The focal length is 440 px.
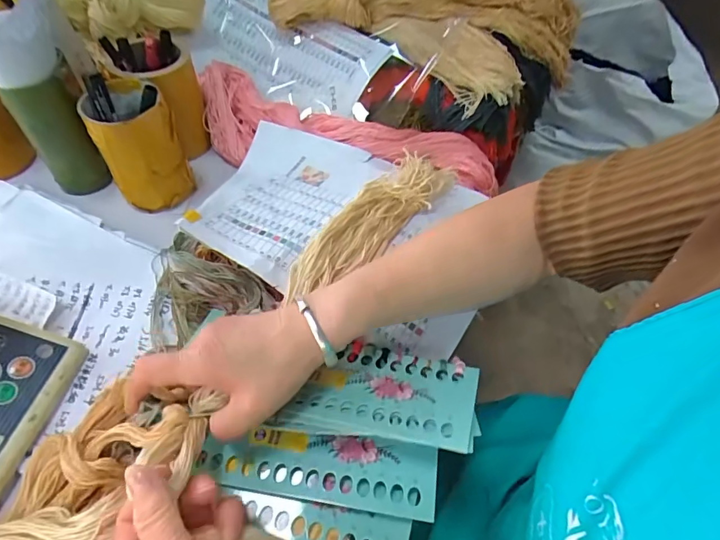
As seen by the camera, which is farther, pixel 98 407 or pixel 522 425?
pixel 522 425

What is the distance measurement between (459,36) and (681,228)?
1.503 feet

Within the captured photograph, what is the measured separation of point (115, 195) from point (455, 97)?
454mm

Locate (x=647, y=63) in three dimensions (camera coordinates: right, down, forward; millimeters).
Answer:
(714, -511, 1105)

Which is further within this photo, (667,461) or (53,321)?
(53,321)

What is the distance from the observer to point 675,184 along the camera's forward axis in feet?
0.862

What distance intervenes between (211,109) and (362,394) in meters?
0.413

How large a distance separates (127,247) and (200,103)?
203 mm

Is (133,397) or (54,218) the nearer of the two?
(133,397)

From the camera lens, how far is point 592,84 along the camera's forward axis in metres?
1.003

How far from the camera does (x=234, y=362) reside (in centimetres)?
30.9

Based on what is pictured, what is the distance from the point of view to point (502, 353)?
1180mm

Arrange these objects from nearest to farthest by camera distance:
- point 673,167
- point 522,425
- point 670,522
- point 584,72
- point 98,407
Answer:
point 670,522 → point 673,167 → point 98,407 → point 522,425 → point 584,72

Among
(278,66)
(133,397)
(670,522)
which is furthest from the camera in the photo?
(278,66)

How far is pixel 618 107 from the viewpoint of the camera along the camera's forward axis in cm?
101.1

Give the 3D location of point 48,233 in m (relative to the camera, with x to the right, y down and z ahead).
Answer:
(-0.337, -0.040, 0.482)

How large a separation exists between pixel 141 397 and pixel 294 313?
0.126 meters

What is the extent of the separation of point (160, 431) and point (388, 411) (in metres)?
0.165

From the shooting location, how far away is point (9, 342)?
1.230ft

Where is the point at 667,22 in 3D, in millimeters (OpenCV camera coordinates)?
(670, -541, 971)

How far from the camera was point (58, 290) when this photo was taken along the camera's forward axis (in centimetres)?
44.7

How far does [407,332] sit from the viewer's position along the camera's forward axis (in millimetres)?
417

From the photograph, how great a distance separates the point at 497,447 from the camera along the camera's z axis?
17.95 inches
